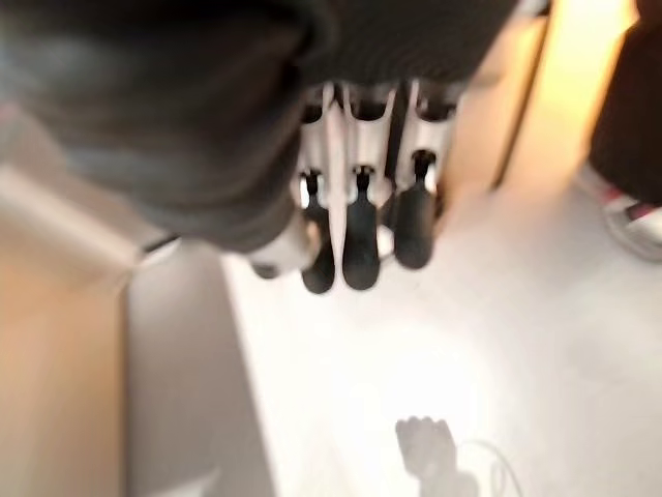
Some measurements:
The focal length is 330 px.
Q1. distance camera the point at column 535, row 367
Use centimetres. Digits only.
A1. 58.2

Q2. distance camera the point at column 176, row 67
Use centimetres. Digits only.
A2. 5.6

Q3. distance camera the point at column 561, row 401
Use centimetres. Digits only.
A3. 54.4

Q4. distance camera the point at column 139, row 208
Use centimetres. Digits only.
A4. 9.9

